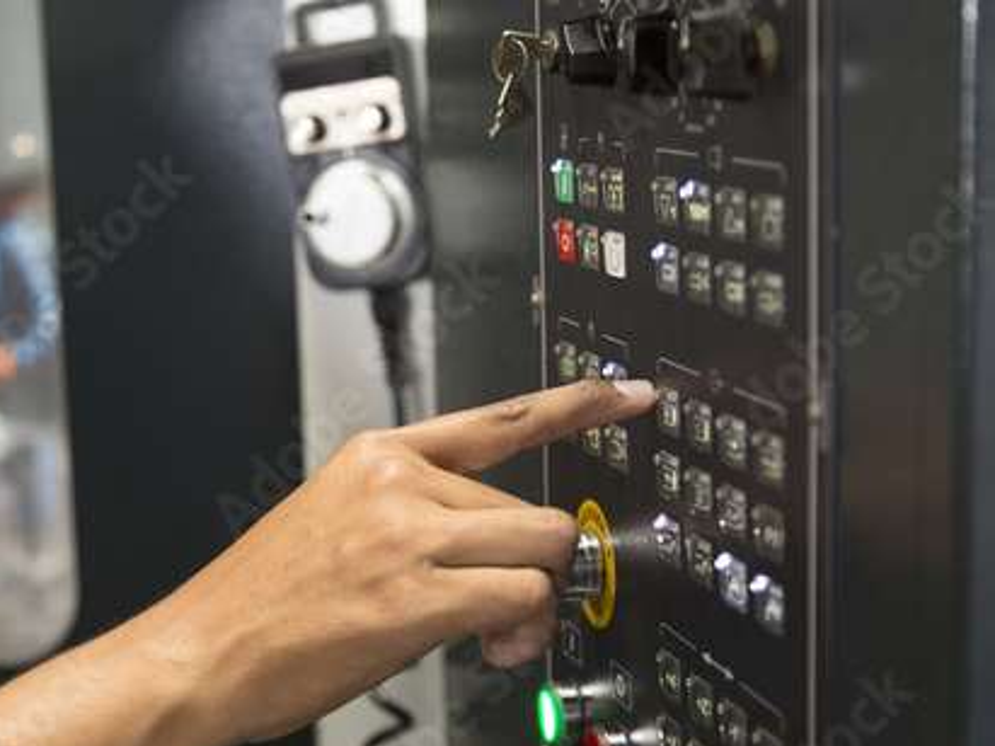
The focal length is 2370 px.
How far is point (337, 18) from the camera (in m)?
1.289
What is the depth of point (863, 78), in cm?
80.4
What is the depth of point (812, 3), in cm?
80.5
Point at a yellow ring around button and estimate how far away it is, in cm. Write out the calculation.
Pixel: (601, 531)
Edge pixels: (594, 502), (606, 626)
Span in pixels = sqrt((606 - 594)^2 + (626 - 502)^2) = 125 px
Physical span: about 5.2 cm
Distance from the camera = focal length * physical span / span in pixels = 2370 * 5.2 / 125 = 98.6 cm
